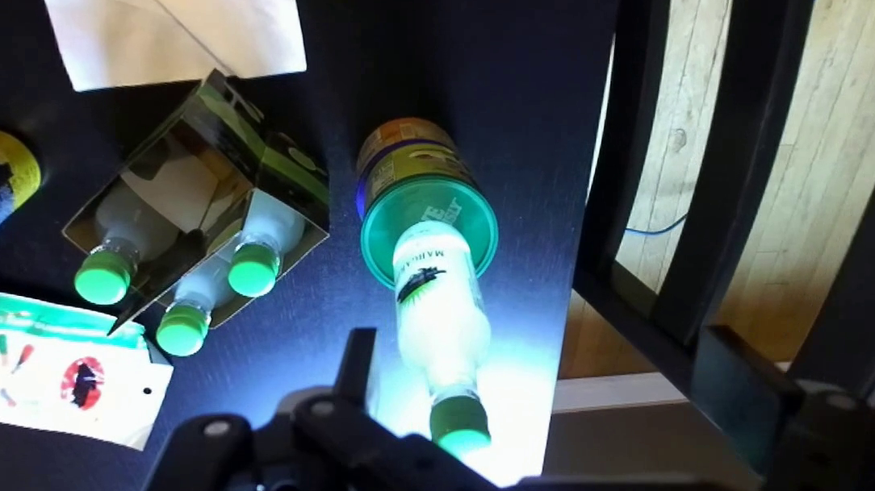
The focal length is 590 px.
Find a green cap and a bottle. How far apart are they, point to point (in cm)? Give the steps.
Green cap: at (254, 263), depth ≈ 32.3 cm
Bottle: at (136, 230), depth ≈ 35.1 cm
Difference in the image plane ≈ 8.0 cm
Depth difference = 35.1 - 32.3 = 2.8 cm
Total distance = √(difference in the image plane² + depth difference²) = √(8.0² + 2.8²) = 8.5 cm
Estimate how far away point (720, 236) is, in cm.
44.2
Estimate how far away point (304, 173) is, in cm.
42.2
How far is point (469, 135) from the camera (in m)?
0.471
